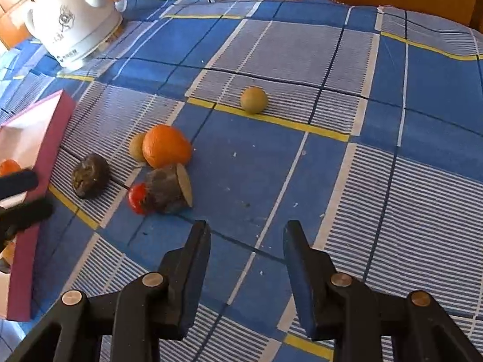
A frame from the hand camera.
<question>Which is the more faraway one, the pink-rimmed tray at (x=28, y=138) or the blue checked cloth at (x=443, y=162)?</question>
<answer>Looks like the pink-rimmed tray.</answer>
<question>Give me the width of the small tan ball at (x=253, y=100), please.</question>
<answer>Somewhere near 2.5 cm.</answer>
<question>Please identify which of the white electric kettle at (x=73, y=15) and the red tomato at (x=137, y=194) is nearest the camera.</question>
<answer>The red tomato, I think.</answer>
